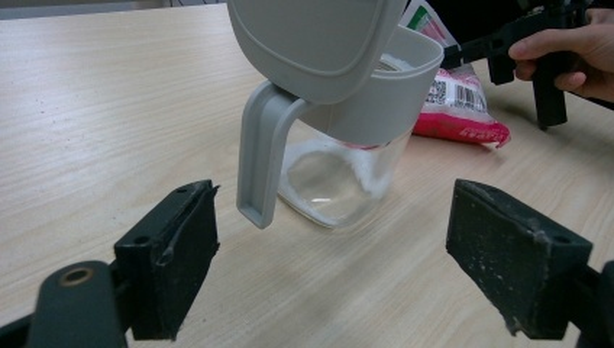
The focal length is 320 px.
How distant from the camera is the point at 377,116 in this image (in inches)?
5.52

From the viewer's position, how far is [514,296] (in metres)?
0.074

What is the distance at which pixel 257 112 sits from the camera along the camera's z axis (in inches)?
5.25

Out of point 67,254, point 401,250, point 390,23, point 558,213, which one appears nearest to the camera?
point 390,23

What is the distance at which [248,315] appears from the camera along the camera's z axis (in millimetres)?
151

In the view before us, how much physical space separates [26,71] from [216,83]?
167 millimetres

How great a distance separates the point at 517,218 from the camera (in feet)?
0.244

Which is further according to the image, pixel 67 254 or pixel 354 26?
pixel 67 254

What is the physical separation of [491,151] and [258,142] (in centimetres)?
24.7

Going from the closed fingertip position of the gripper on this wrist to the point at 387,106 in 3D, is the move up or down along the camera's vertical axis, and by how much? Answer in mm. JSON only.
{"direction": "up", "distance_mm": 37}

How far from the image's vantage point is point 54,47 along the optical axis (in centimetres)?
32.8

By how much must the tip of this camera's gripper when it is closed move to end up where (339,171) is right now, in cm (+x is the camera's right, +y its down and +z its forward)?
(1.5, -0.9, 12.7)

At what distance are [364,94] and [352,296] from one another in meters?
0.103

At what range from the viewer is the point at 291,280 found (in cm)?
16.8

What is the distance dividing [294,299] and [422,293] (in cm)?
7.1

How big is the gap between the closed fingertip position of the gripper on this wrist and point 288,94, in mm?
49

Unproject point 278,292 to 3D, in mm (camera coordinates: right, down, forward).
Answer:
(-15, 61, 162)

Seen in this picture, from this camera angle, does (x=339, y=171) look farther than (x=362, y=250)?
Yes

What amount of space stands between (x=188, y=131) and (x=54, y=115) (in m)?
0.104

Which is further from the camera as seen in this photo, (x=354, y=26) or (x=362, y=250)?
(x=362, y=250)

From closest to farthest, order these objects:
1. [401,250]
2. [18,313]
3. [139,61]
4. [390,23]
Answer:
[390,23], [18,313], [401,250], [139,61]

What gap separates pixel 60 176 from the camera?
0.652 feet

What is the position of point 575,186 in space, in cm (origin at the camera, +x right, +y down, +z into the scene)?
(23.2, 1.0, 26.9)

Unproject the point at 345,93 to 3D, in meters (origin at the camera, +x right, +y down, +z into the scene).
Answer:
(0.014, -0.029, 0.111)

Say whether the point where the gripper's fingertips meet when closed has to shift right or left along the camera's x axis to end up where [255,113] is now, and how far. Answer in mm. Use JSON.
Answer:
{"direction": "left", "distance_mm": 31}

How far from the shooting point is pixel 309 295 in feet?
0.535

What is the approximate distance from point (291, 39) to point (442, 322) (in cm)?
15.4
